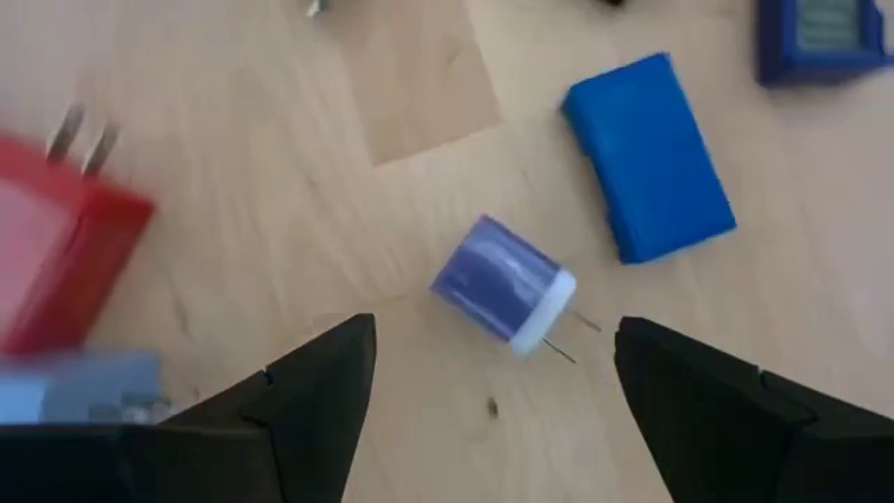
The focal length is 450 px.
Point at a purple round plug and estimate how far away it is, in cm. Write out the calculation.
Pixel: (504, 302)
Edges: (454, 251), (555, 321)
Apparent span = sqrt((555 - 454)^2 + (321 - 251)^2) = 123 px
Actual span: about 3.3 cm
Depth = focal length * actual span / apparent span = 450 * 3.3 / 123 = 12.1 cm
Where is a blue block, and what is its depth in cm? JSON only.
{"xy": [650, 158], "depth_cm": 14.1}
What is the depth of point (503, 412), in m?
0.152
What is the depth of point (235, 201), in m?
0.156
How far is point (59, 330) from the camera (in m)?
0.136
